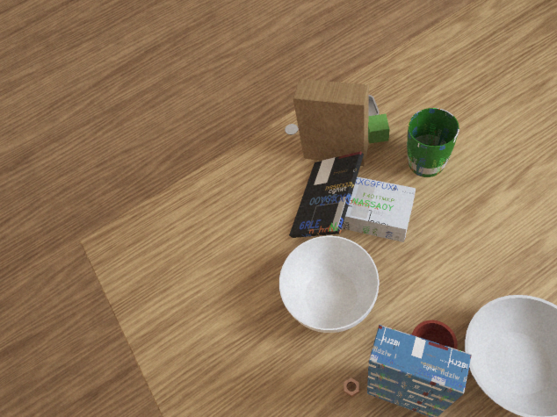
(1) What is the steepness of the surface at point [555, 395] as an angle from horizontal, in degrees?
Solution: 49
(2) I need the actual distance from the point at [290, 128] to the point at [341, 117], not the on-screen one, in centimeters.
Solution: 14.4
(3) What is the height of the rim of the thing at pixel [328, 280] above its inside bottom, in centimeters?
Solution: 4.9
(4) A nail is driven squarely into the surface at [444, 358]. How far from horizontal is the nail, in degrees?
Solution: 90
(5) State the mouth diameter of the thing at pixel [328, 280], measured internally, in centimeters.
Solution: 10.9
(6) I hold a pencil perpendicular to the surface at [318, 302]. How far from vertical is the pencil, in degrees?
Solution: 0
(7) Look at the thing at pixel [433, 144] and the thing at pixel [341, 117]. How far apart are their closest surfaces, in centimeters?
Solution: 5.2
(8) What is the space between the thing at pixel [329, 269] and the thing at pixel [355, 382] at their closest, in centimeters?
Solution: 5.2
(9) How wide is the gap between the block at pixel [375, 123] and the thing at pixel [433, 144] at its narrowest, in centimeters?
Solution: 3.5
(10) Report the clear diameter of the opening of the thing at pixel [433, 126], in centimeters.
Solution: 5.8
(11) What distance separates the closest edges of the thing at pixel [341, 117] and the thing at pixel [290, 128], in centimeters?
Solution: 2.5
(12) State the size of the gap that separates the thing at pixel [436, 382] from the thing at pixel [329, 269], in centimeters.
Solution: 3.9
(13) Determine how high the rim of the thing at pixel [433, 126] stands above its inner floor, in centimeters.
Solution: 7.5
